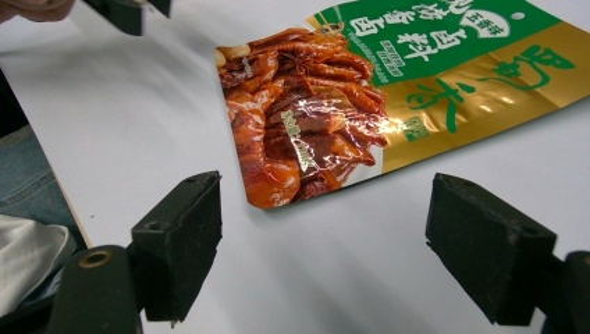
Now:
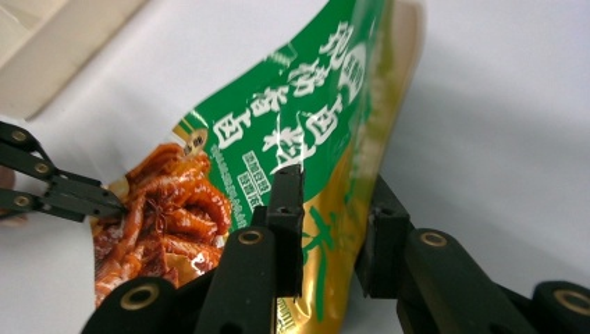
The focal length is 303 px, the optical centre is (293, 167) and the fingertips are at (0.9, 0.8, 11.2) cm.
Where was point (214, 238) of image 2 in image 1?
[359, 80]
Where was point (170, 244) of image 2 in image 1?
[315, 81]
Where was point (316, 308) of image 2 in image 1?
[448, 126]
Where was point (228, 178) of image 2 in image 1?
[368, 51]
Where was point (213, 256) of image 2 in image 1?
[359, 89]
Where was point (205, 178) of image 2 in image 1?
[344, 49]
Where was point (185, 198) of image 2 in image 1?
[325, 58]
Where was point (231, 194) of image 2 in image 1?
[372, 59]
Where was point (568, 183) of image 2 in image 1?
out of view
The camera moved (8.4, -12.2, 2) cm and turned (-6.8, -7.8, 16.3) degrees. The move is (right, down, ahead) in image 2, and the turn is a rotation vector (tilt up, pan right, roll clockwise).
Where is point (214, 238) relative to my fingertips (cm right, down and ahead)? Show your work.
Match in image 1: (359, 80)
Lens distortion: small
Without the rotation = (359, 80) rotated by (6.8, 7.8, -16.3) degrees = (372, 13)
Disparity in y = 13 - 238 = -225 px
Pixels from centre = 13 - 167 = -154 px
Depth = (focal length * move down - pixels from centre * move ahead) / disparity = (303 * (-12.2) - (-154) * 2) / (-225) = (-3696.6 - (-308)) / (-225) = -3388.6 / (-225) = 15.1 cm
Right of the camera = (x - centre x) * depth / focal length = (214 - 293) * 15.1 / 303 = -3.9 cm
Down from the camera = (y - centre y) * depth / focal length = (238 - 167) * 15.1 / 303 = 3.5 cm
Offset = (right, down, depth) - fingertips = (-3.9, 3.5, 15.1) - (0.9, 0.8, 11.2) = (-4.8, 2.7, 3.9) cm
If I closed now, would that point be between the fingertips? no
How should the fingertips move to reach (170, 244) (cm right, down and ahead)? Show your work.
Match in image 1: (315, 81)
Lens distortion: small
Without the rotation = (315, 81) rotated by (6.8, 7.8, -16.3) degrees = (326, 31)
Disparity in y = 31 - 244 = -213 px
Pixels from centre = 31 - 167 = -136 px
Depth = (focal length * move down - pixels from centre * move ahead) / disparity = (303 * (-12.2) - (-136) * 2) / (-213) = (-3696.6 - (-272)) / (-213) = -3424.6 / (-213) = 16.1 cm
Right of the camera = (x - centre x) * depth / focal length = (170 - 293) * 16.1 / 303 = -6.5 cm
Down from the camera = (y - centre y) * depth / focal length = (244 - 167) * 16.1 / 303 = 4.1 cm
Offset = (right, down, depth) - fingertips = (-6.5, 4.1, 16.1) - (0.9, 0.8, 11.2) = (-7.4, 3.3, 4.9) cm
If I closed now, would that point be between the fingertips? no
